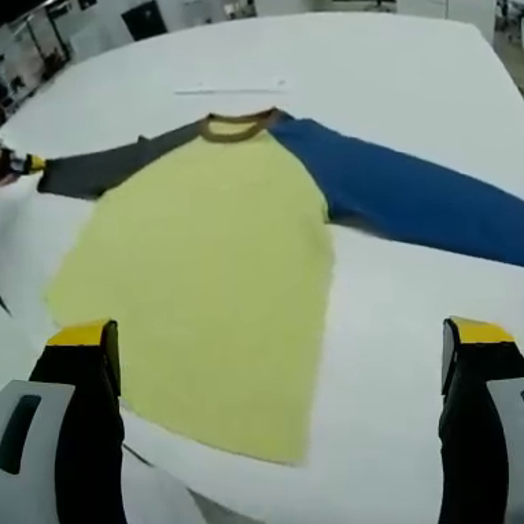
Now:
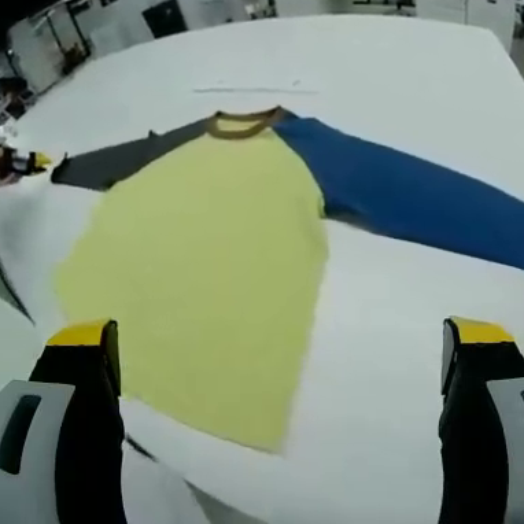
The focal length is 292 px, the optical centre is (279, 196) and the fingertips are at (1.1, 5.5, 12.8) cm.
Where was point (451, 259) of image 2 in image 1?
[453, 260]
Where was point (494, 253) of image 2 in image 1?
[495, 252]
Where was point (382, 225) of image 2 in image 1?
[383, 227]
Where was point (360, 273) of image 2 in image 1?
[366, 278]
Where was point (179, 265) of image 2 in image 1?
[178, 273]
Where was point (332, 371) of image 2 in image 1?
[344, 377]
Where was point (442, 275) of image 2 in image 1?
[444, 275]
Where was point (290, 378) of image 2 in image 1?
[302, 387]
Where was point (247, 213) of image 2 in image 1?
[247, 218]
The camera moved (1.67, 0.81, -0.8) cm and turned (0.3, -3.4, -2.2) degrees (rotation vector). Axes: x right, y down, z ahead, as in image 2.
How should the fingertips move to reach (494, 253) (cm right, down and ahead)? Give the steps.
Match in image 1: (495, 252)
Lens distortion: too large to triangulate
Depth ≈ 22.9 cm
Right of the camera ≈ 21.4 cm
Down from the camera ≈ 5.6 cm
Offset = (right, down, depth) - fingertips = (21.4, 5.6, 22.9) - (1.1, 5.5, 12.8) = (20.3, 0.1, 10.1) cm
If I closed now, would that point be between the fingertips? no
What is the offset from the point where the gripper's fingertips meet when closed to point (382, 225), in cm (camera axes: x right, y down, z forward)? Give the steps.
Match in image 1: (383, 227)
Lens distortion: small
Corrected for the turn = (383, 227) rotated by (-0.3, 3.4, 2.2) degrees = (402, 234)
Disparity in x = 402 - 382 = 20 px
Pixels from centre = 402 - 279 = 123 px
Depth = (focal length · move right - pixels from centre · move ahead) / disparity = (292 · 1.67 - 123 · (-0.8)) / 20 = (487.64 - (-98.4)) / 20 = 586.04 / 20 = 29.3 cm
Right of the camera ≈ 10.8 cm
Down from the camera ≈ 3.0 cm
Offset = (right, down, depth) - fingertips = (10.8, 3.0, 29.3) - (1.1, 5.5, 12.8) = (9.7, -2.5, 16.5) cm
If I closed now, would that point be between the fingertips? no
